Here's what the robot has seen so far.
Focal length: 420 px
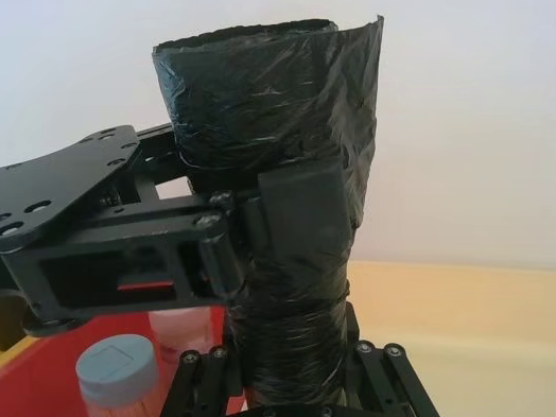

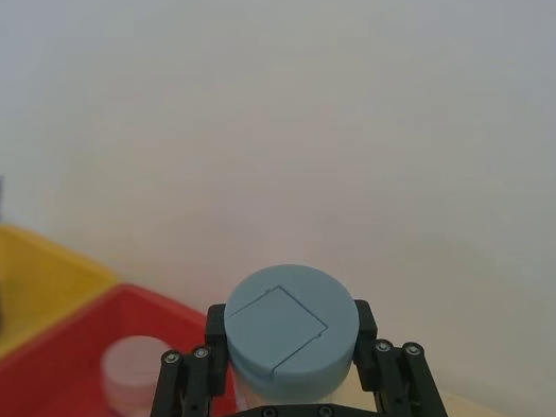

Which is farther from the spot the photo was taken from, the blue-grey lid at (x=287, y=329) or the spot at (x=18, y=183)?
The spot at (x=18, y=183).
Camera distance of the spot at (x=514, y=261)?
0.329 meters.
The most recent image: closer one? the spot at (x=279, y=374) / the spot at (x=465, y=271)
The spot at (x=279, y=374).
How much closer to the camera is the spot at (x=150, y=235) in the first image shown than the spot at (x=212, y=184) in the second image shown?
0.331 meters.
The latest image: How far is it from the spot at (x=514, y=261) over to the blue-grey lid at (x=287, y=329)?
0.256 meters.
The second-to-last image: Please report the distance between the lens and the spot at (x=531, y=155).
0.377 meters.
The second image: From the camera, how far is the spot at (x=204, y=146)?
0.416 meters.
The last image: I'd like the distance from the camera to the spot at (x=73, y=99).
0.472 meters.
